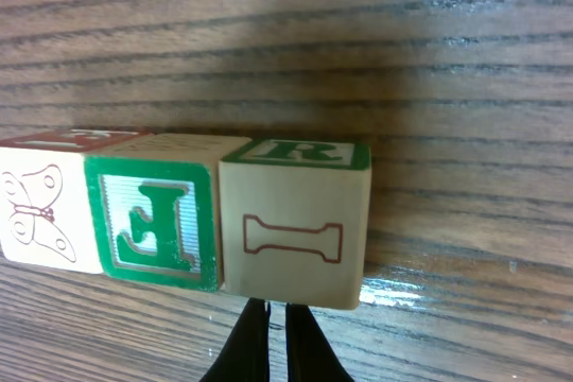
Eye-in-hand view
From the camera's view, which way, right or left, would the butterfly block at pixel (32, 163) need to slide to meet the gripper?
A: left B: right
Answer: B
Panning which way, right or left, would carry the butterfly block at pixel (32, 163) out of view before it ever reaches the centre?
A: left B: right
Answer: B
